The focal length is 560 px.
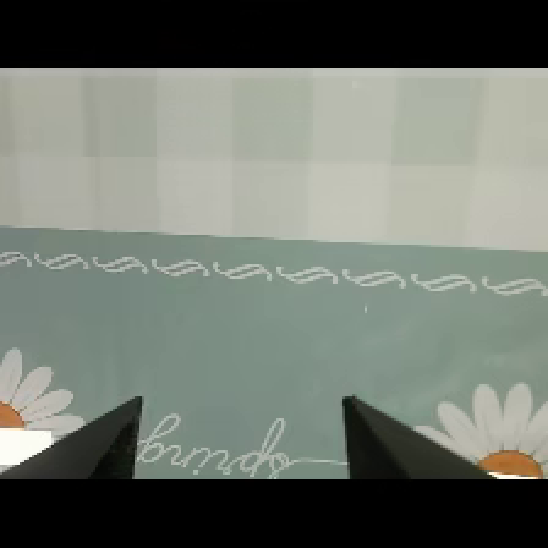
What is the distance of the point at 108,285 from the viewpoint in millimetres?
338

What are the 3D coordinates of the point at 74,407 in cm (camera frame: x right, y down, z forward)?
(-10.7, 6.7, 36.6)

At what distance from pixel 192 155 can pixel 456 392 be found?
0.662 feet

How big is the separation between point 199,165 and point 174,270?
6.2cm

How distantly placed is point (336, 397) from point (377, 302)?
2.52 inches

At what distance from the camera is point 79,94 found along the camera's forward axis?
30.6 cm

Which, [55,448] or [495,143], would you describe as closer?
[55,448]

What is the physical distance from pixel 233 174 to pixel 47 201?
0.111 m

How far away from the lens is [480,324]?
1.019ft

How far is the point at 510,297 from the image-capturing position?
0.304 meters

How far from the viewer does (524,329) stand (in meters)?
0.308

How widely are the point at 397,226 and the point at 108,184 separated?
6.39 inches

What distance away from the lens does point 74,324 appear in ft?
1.144

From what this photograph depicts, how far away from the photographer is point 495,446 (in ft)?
1.075

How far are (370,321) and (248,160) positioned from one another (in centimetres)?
11.4

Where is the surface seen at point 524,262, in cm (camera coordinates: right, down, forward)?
(15.2, -2.2, 29.8)

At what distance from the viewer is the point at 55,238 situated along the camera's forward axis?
1.095 feet

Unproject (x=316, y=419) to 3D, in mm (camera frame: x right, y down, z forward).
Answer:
(48, 71, 343)

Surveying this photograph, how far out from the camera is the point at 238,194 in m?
0.310

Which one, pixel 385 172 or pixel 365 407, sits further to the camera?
pixel 385 172
